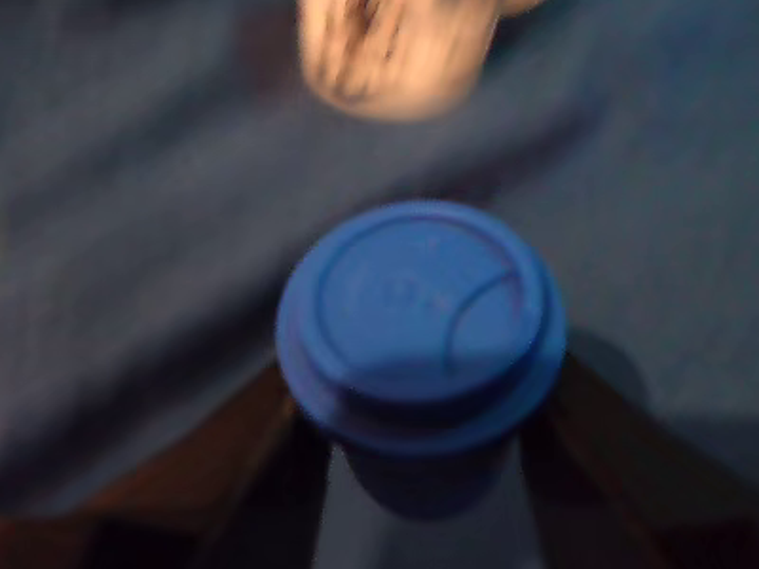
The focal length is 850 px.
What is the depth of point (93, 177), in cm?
24.9
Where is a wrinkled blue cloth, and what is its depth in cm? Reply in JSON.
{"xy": [61, 165], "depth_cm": 25.1}
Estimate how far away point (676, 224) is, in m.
0.266
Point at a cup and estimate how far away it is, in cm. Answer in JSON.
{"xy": [420, 336], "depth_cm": 9.7}
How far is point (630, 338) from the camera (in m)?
0.231
